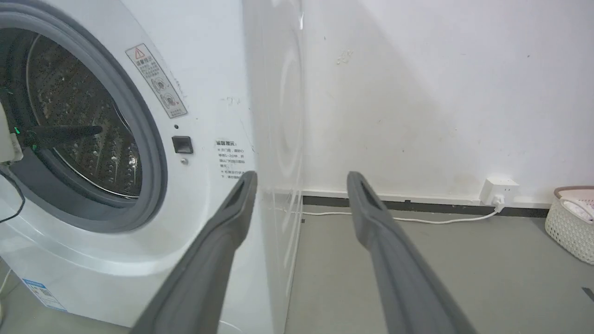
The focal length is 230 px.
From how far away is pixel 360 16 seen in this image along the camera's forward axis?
2.014 feet

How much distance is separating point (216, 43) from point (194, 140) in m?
0.115

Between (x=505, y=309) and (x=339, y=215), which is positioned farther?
(x=339, y=215)

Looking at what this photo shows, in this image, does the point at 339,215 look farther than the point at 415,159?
Yes

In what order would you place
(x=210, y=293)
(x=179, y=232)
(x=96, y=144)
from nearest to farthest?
(x=210, y=293) → (x=179, y=232) → (x=96, y=144)

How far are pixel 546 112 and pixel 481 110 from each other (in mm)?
206

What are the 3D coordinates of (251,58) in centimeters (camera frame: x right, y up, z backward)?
(-4.0, 9.7, -20.7)

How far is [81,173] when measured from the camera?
0.451 m

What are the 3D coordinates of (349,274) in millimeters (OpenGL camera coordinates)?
(154, -317, -640)

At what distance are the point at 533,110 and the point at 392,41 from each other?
0.497 meters

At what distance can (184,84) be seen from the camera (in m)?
0.218

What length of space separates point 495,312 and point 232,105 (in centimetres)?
76.6

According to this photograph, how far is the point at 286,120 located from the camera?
0.406 m

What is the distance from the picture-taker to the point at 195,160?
27.9 centimetres

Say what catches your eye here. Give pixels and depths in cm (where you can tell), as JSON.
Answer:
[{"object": "white cord", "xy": [396, 218]}, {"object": "socket", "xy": [499, 191], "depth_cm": 76.5}]

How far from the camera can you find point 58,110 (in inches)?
16.88

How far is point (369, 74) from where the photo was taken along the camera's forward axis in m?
0.676

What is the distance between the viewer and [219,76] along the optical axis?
0.211 metres
